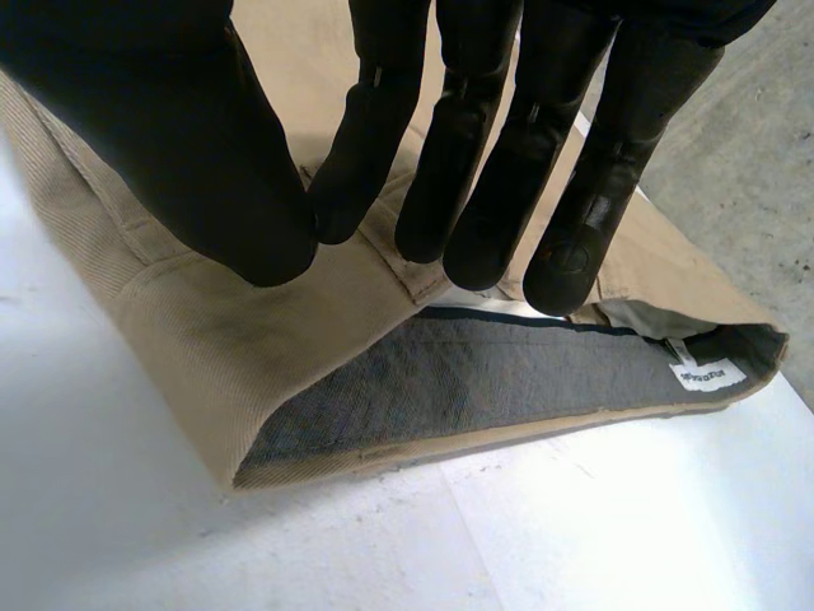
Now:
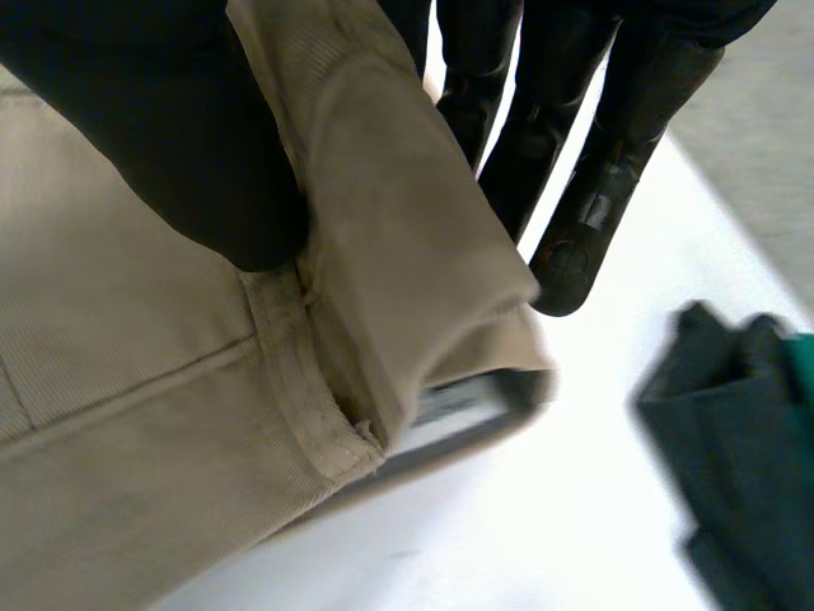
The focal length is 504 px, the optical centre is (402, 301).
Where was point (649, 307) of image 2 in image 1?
[794, 553]
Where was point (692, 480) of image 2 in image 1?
out of view
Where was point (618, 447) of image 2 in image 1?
out of view
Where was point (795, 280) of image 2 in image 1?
out of view
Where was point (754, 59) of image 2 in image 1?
out of view
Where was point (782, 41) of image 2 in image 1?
out of view
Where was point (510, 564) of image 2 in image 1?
out of view
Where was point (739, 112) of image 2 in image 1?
out of view
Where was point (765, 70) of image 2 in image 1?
out of view
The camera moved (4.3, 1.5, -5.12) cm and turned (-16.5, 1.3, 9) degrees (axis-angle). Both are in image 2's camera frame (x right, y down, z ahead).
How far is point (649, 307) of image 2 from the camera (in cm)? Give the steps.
In image 1: (794, 553)
Lens distortion: small
With the camera's turn undone = (794, 553) rotated by (16.5, -1.3, -9) degrees = (768, 333)
Parallax in x = 768 - 649 = 119 px
Pixels from centre = 768 - 402 = 366 px
Depth = (focal length * move right - pixels from centre * move ahead) / parallax = (504 * 4.3 - 366 * (-5.12)) / 119 = (2167.2 - (-1873.92)) / 119 = 4041.12 / 119 = 34.0 cm
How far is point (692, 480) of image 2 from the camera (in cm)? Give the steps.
In image 1: out of view, so can't triangulate
Estimated depth ~ 24.4 cm
